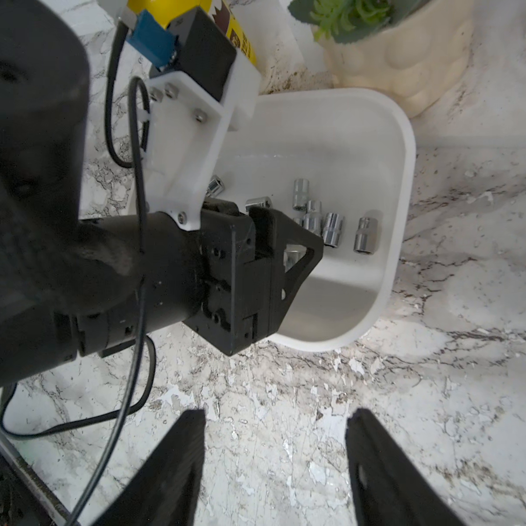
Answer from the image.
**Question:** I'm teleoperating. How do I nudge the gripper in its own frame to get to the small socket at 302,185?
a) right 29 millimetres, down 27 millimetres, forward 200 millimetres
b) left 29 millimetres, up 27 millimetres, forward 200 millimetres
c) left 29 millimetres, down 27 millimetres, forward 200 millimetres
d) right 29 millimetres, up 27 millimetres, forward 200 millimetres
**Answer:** d)

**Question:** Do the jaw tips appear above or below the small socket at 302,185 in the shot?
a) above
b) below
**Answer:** b)

